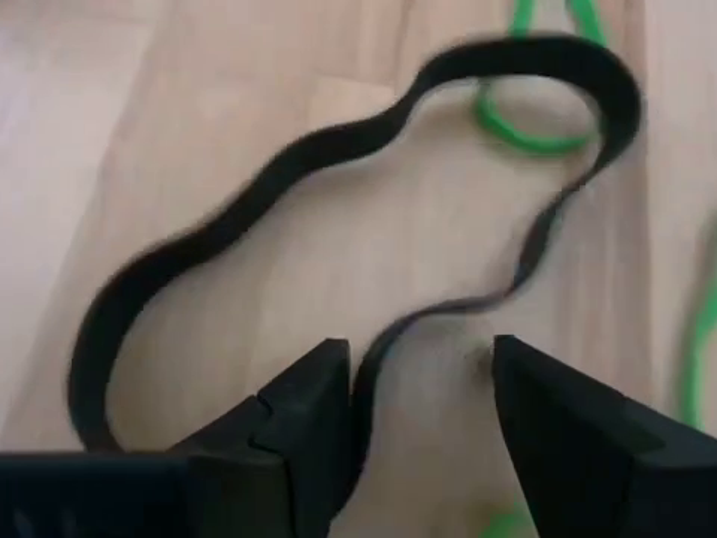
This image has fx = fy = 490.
**Find the distance between point x=295, y=293 and the camera.**
4.5 inches.

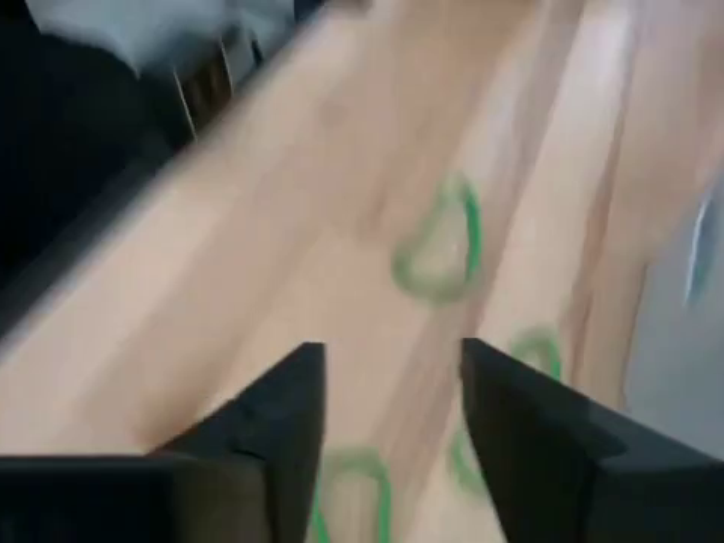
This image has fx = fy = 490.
**Find the distance between point x=282, y=433 and the camera.**
2.6 inches.

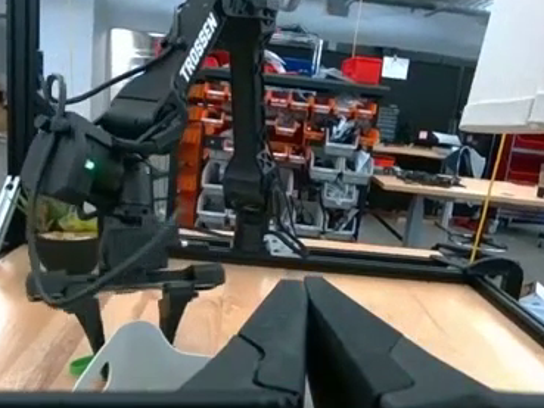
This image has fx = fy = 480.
**Find the distance between point x=435, y=336 and the camera.**
22.9 inches.

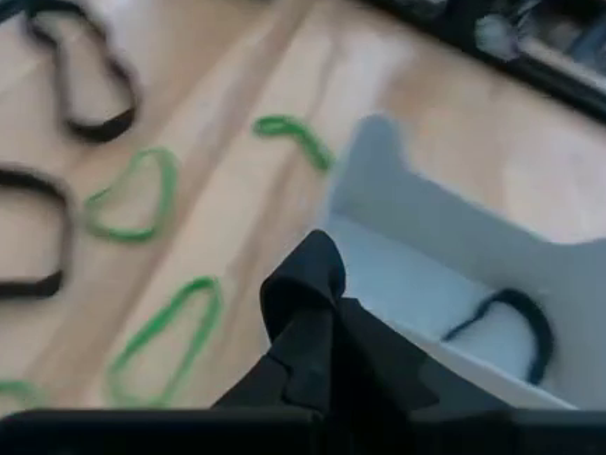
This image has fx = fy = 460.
**Find the distance between point x=276, y=311 and the camera.**
4.0 inches.

